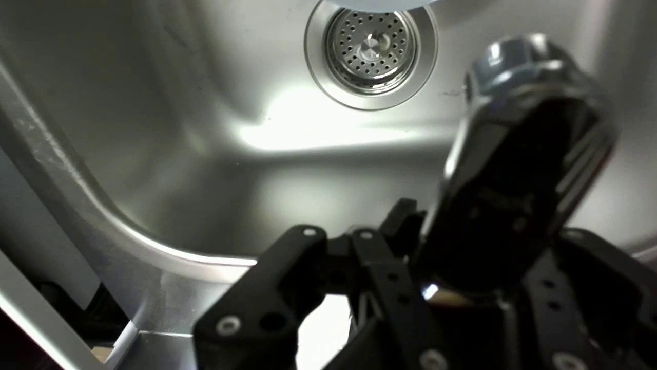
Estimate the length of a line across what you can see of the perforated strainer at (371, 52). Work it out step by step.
True size ≈ 8.5 cm
Edges: (326, 50), (414, 54)
Size in pixels = √((414 - 326)² + (54 - 50)²) = 88 px
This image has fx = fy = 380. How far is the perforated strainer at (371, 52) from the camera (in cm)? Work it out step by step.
Distance = focal length · true size / size in pixels = 380 · 8.5 / 88 = 36.7 cm
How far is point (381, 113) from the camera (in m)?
0.398
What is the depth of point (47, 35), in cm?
25.6
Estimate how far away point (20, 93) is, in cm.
23.9
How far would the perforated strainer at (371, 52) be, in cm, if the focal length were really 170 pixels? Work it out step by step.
Distance = focal length · true size / size in pixels = 170 · 8.5 / 88 = 16.4 cm
